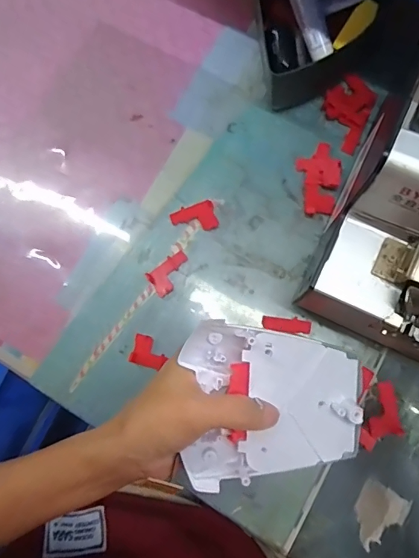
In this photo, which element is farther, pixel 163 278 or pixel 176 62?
pixel 176 62

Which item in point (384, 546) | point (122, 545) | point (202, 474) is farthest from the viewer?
point (122, 545)

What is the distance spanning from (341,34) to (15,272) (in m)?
0.334

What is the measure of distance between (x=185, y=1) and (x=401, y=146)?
305 millimetres

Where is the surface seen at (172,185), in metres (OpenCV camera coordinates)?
(-0.032, -0.081, 0.366)

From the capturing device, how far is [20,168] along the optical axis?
37.6cm

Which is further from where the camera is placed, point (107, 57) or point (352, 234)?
point (107, 57)

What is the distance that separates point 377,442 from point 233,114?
28.9 centimetres

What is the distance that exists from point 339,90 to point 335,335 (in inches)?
8.14

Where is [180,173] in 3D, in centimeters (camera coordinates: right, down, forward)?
(-2.5, -9.2, 36.9)

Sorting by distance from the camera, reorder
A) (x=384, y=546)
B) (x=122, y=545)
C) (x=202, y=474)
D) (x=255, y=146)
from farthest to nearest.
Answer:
(x=122, y=545)
(x=255, y=146)
(x=384, y=546)
(x=202, y=474)

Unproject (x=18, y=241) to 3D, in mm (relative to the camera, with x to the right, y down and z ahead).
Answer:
(-169, -33, 373)

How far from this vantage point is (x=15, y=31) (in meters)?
0.400

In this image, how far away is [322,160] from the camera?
1.176 ft

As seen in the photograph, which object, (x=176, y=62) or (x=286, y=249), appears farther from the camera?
(x=176, y=62)

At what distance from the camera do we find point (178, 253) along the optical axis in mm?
356

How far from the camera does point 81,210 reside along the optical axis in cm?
36.8

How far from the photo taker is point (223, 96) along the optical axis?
1.245 ft

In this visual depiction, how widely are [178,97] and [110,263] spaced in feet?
0.533

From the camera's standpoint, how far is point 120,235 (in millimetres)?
361

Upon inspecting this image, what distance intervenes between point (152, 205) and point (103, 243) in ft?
0.173

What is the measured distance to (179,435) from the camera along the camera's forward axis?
0.252 m

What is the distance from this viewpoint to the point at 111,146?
1.240 ft
